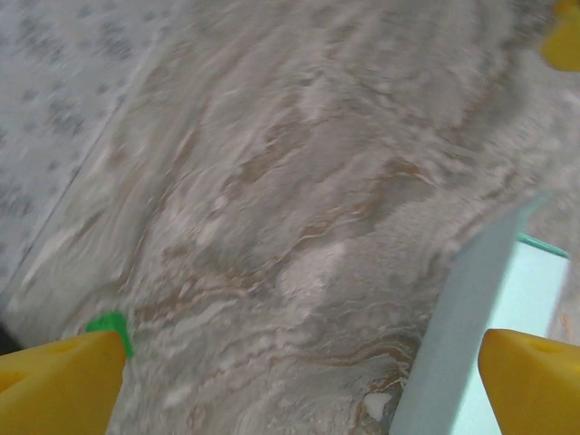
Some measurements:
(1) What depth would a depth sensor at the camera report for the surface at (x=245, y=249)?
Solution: Its depth is about 13.7 inches.
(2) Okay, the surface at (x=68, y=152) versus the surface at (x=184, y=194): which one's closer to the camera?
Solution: The surface at (x=184, y=194).
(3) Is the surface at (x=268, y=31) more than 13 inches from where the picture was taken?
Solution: Yes.
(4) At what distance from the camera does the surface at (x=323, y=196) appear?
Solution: 13.4 inches, roughly.
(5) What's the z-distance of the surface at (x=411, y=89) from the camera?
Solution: It's roughly 13.6 inches from the lens.
